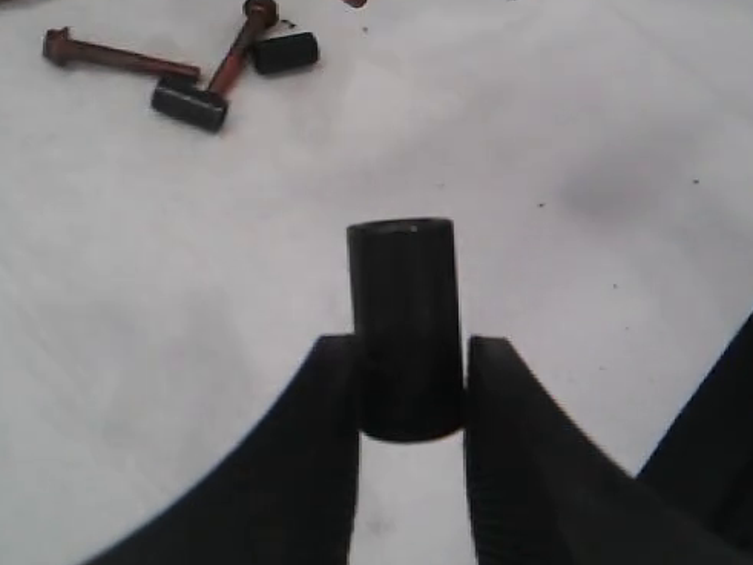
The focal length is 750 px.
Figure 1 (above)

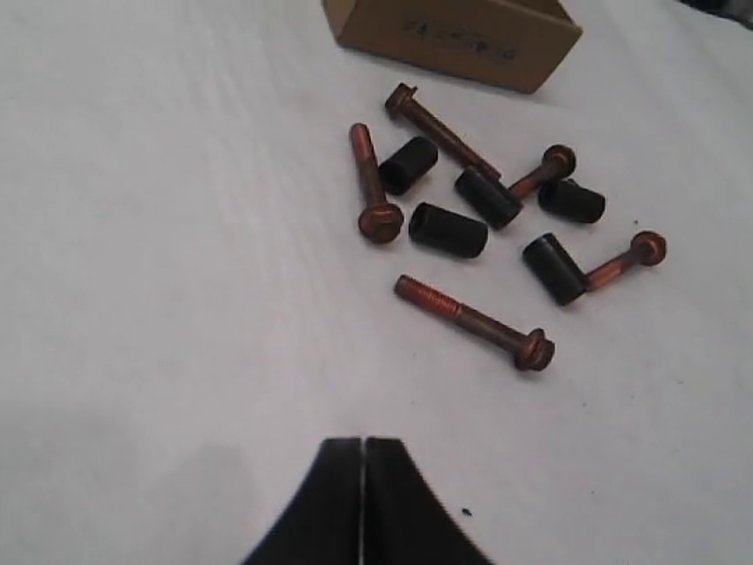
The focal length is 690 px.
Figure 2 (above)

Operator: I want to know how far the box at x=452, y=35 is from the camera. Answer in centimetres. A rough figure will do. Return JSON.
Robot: {"value_cm": 39}
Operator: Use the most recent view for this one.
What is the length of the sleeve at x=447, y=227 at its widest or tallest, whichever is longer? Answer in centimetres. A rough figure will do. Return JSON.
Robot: {"value_cm": 4}
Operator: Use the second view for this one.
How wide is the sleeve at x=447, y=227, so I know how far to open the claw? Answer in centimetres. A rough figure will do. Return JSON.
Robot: {"value_cm": 2}
